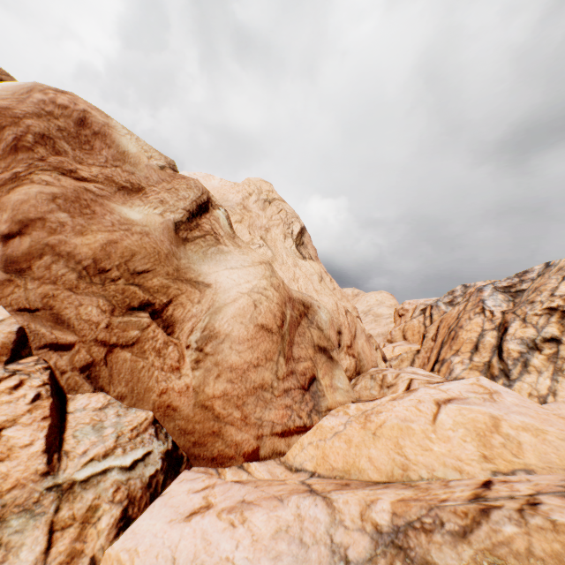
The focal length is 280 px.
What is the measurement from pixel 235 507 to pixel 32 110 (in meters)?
13.7

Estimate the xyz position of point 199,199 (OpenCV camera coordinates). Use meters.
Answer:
(-3.36, -3.36, 11.38)

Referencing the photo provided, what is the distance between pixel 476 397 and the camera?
8914mm

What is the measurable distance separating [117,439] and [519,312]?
23.0m

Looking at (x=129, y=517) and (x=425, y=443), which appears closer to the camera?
(x=129, y=517)

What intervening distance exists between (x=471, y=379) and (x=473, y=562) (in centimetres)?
732

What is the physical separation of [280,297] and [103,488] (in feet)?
23.5

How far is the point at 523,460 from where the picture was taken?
675 cm

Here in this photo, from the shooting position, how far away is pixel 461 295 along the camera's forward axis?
124 ft

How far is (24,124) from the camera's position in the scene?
9172 millimetres

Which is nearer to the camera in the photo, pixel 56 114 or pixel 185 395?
pixel 185 395

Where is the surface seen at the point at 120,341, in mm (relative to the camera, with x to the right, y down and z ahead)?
(-4691, 1700, 8180)

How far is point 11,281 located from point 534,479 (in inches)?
514

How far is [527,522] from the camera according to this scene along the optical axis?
3.98 metres

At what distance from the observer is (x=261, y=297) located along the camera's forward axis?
10.1m

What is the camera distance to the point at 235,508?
6625 millimetres

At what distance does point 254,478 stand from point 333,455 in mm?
2521

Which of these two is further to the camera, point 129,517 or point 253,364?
point 253,364

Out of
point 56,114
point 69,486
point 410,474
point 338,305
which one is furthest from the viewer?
point 338,305

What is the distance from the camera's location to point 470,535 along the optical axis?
165 inches

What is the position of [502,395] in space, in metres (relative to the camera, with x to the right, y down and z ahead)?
(6.97, 3.56, 8.94)

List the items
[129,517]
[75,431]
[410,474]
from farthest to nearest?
[410,474]
[75,431]
[129,517]

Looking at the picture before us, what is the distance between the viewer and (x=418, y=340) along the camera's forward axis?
38500 mm
